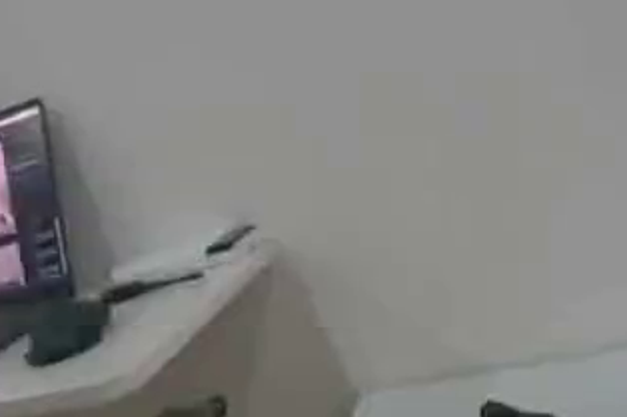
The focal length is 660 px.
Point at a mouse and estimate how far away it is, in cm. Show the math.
Location: (68, 332)
Edge pixels: (28, 342), (108, 315)
Span in pixels = sqrt((108 - 28)**2 + (342 - 315)**2) = 84 px
Real span ~ 7.1 cm
Distance = focal length * real span / span in pixels = 660 * 7.1 / 84 = 55.8 cm
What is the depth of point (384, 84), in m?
0.720
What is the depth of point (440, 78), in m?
0.703
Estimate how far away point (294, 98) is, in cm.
75.3
